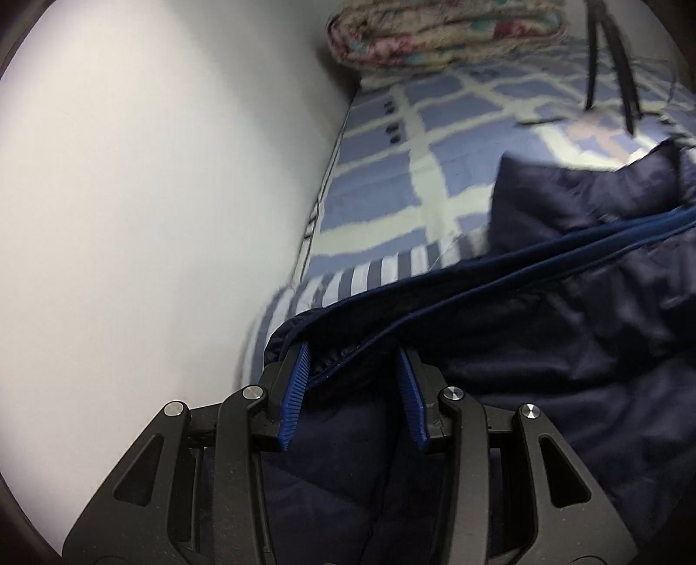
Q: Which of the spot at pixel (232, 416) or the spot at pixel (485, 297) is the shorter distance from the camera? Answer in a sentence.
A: It's the spot at pixel (232, 416).
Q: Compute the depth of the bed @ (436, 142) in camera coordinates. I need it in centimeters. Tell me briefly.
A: Maybe 28.7 cm.
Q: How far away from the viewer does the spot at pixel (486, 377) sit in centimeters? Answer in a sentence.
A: The depth is 9.3 cm.
